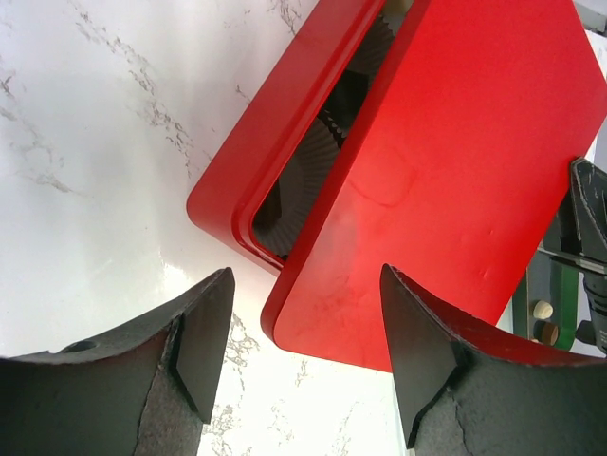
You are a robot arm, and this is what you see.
Q1. Distance of the red box at x=248, y=157 from camera < 90 mm?
A1. No

Q2. Does the camera see point x=162, y=174 from a shorter distance than point x=440, y=321?
A2. No

Q3. Estimate how far from the lens point x=48, y=165 is. [millimetres] Roughly is fine.
A3. 160

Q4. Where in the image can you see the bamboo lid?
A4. Can't see any bamboo lid

